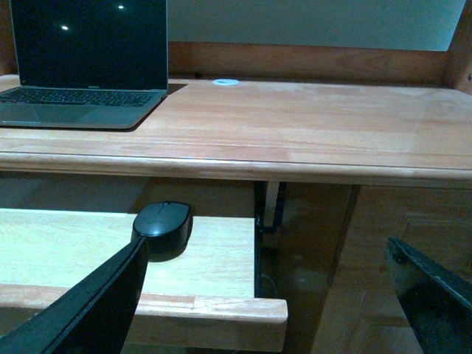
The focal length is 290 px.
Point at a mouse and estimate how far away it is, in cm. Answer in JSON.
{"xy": [163, 222], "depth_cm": 28.7}
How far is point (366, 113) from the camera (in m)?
0.49
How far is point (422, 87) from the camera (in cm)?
66.9
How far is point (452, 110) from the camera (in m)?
0.53
